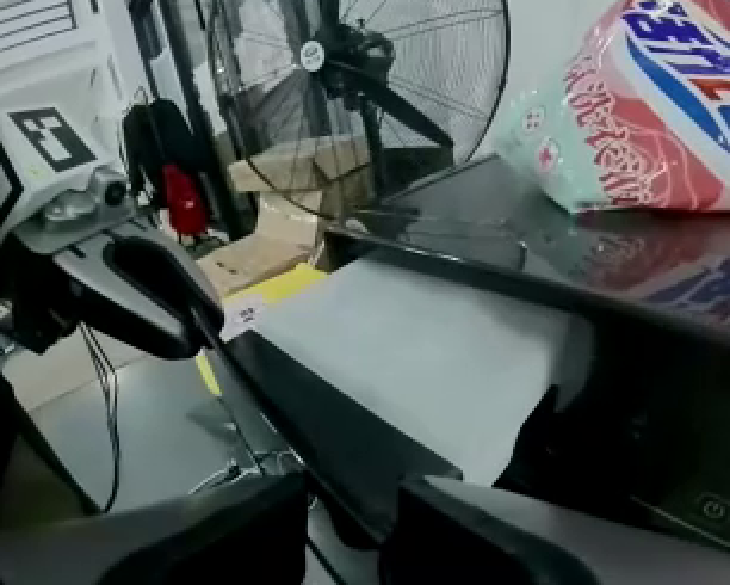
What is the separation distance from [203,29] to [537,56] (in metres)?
2.306

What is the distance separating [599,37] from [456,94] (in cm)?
51.3

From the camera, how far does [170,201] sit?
268.6 centimetres

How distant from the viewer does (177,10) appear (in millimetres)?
2210

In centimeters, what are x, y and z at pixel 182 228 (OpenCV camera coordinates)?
(-153.0, -55.1, 279.7)

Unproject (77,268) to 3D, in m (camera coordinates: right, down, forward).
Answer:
(-0.166, -0.015, 0.174)

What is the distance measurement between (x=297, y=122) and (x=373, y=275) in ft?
5.807

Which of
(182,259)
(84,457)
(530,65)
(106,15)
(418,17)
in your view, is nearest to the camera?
(182,259)

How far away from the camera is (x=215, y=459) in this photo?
106.6 centimetres

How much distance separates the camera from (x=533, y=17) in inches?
25.85

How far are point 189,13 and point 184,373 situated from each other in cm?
257.2

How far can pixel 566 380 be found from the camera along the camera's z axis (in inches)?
6.04

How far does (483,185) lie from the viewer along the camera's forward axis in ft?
1.022

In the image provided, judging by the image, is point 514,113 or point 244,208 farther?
point 244,208

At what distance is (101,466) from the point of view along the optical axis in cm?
111.9

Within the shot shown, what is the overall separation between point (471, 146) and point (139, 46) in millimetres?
3908

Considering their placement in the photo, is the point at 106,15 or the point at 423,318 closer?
the point at 423,318

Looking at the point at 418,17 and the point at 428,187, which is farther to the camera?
the point at 418,17

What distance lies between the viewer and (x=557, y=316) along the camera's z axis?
0.507ft

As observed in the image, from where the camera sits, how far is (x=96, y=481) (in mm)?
1064

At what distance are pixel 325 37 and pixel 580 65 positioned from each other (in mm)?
647

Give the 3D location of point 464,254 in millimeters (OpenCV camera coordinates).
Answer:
(55, -22, 197)

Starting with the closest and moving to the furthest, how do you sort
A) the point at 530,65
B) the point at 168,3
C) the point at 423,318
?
the point at 423,318
the point at 530,65
the point at 168,3
